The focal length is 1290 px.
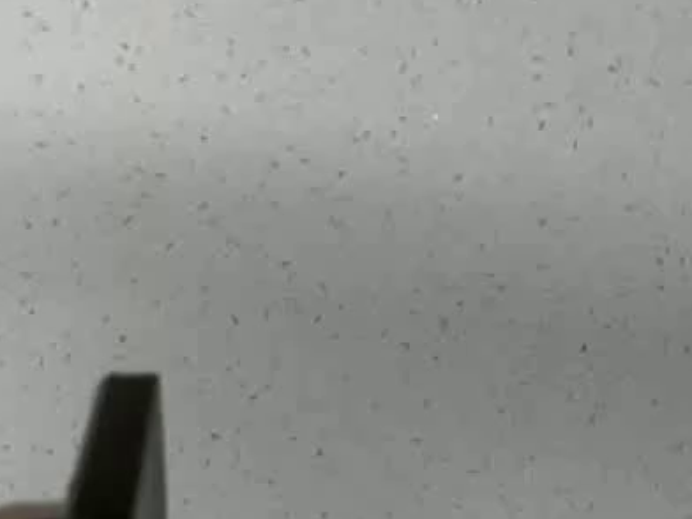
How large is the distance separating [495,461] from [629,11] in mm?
168

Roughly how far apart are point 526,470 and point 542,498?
0.014 metres

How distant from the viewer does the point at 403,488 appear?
477mm

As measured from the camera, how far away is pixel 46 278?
430mm

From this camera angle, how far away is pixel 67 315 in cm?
43.6

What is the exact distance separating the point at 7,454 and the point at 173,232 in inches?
3.95

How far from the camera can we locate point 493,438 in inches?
18.77

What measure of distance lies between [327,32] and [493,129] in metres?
0.066

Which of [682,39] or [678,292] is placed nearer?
[682,39]

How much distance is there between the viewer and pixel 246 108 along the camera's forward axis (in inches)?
16.71

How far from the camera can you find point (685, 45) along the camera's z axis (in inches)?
17.40

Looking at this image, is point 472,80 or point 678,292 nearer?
point 472,80

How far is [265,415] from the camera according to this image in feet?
1.506

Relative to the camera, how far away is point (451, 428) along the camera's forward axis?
0.472m

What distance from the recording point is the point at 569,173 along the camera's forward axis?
17.70 inches

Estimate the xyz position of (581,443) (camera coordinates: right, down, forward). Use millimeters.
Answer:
(87, 68, 483)

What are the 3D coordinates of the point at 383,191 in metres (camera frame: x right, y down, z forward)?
(0.012, -0.023, 0.440)

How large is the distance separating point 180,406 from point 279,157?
9.6 centimetres

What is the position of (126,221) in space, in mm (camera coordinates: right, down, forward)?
(-74, -13, 429)

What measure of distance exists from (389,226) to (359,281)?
0.072ft
